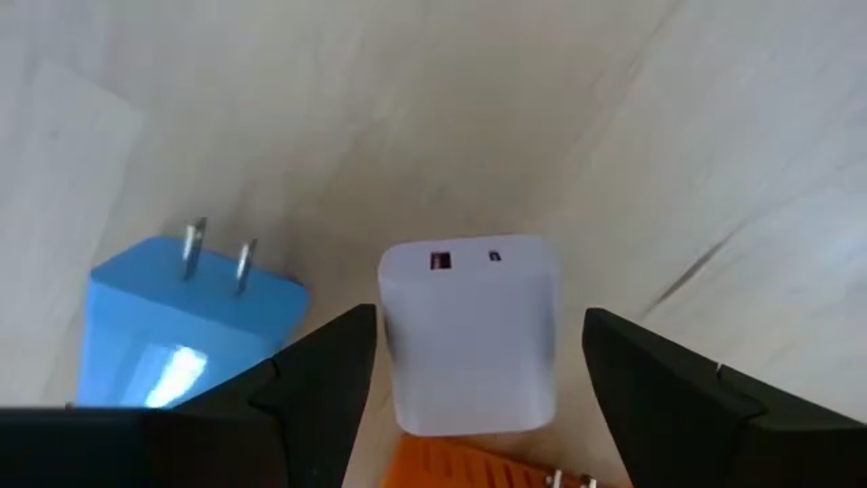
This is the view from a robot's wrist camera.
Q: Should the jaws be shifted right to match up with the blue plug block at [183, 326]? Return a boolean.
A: false
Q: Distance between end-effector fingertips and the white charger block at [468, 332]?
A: 12 millimetres
